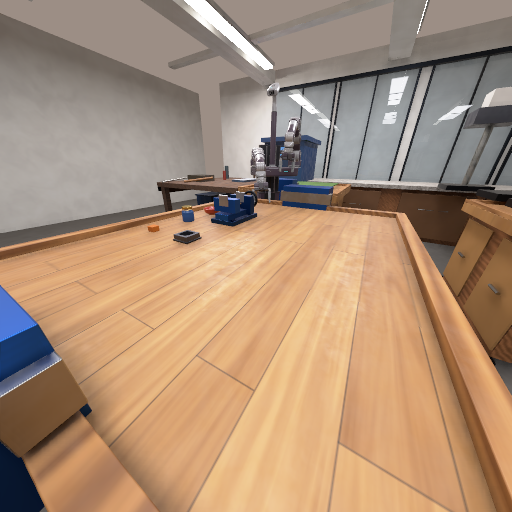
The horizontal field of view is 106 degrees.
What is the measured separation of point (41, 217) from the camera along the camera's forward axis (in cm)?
392.0

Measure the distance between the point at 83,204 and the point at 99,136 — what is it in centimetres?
160.4

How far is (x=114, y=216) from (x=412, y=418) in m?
5.895

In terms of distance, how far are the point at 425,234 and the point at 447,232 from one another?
0.878 ft

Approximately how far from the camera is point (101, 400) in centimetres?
27.9

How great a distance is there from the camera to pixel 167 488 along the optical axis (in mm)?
204

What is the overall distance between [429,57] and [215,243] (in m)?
5.594

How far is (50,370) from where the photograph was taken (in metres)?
0.200

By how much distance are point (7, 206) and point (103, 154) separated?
80.74 inches

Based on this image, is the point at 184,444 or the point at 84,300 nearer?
the point at 184,444

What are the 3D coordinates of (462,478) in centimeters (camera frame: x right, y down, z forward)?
(22.7, 24.5, 21.2)

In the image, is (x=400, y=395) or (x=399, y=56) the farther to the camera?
(x=399, y=56)

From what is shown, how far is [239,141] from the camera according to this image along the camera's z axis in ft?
19.392

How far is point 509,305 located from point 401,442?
167.2 cm

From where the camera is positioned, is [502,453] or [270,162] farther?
[270,162]

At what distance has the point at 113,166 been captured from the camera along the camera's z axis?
4798 millimetres

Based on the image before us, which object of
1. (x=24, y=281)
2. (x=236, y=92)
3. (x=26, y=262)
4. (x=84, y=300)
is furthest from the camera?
(x=236, y=92)

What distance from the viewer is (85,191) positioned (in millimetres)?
4434

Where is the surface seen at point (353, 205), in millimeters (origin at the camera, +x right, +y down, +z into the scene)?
(1824, -945, 3612)

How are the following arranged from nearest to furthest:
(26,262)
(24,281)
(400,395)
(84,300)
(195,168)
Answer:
(400,395) < (84,300) < (24,281) < (26,262) < (195,168)

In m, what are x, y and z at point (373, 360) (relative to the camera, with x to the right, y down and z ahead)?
(0.207, 0.184, 0.340)

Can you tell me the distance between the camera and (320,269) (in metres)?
0.637

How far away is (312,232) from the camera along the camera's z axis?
3.248 ft
